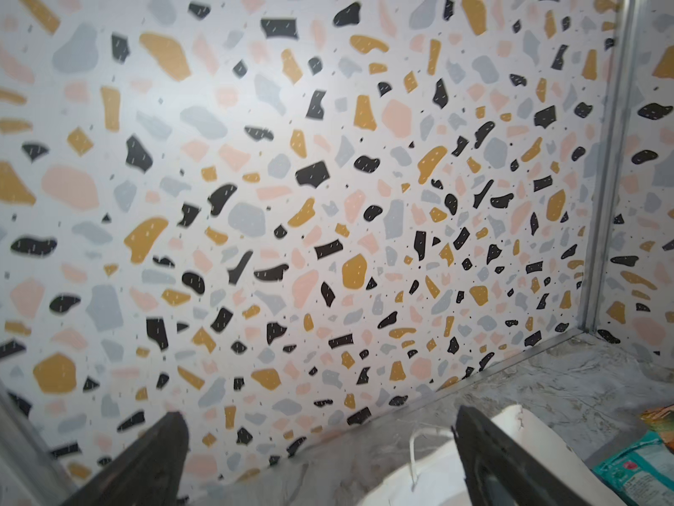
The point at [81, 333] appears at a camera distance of 388 millimetres.
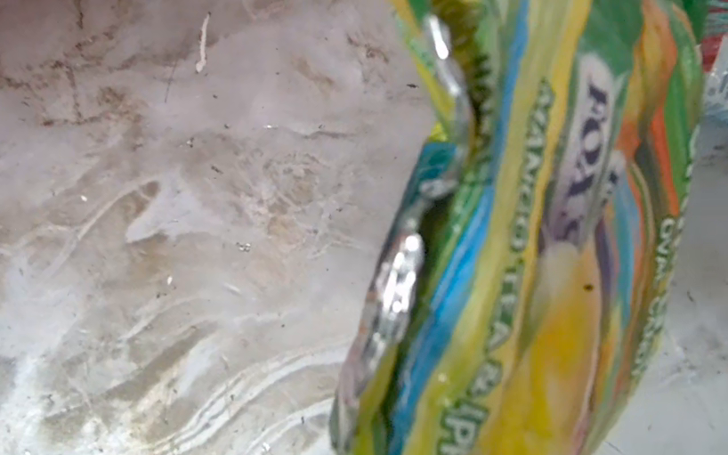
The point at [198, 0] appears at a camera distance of 204 millimetres.
